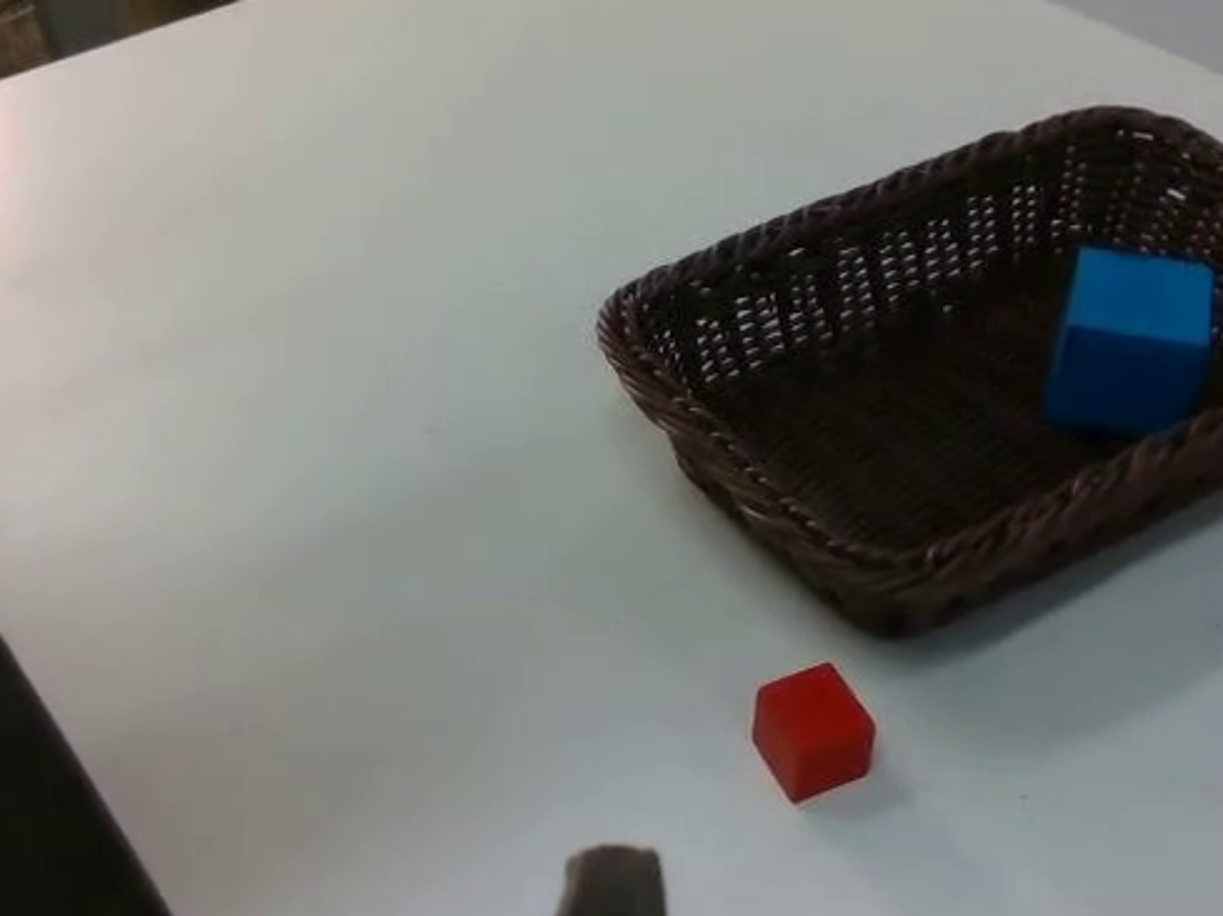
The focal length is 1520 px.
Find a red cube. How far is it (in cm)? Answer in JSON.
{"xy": [814, 729], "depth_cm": 48.9}
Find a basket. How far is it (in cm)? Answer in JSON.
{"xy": [816, 524], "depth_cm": 51.7}
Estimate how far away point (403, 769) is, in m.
0.519
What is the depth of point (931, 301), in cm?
66.8
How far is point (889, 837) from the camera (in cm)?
49.2
